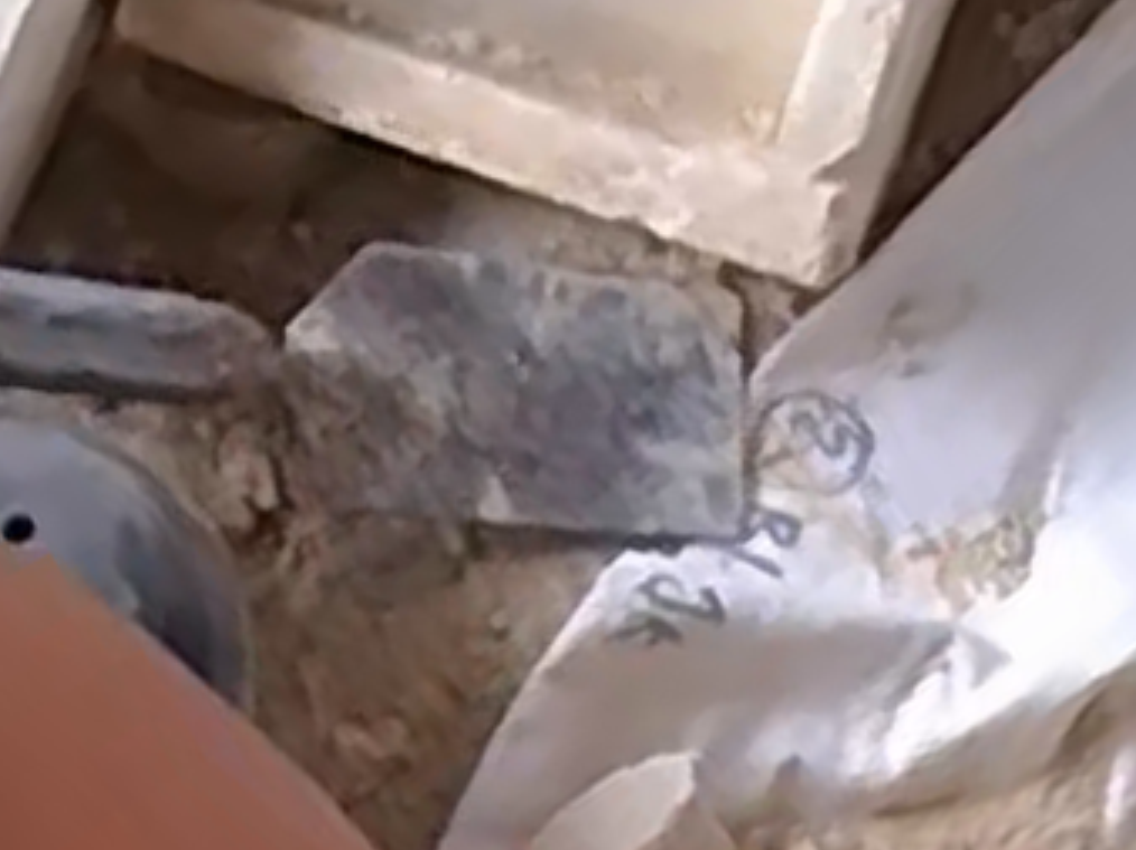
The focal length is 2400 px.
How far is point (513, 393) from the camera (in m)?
0.625
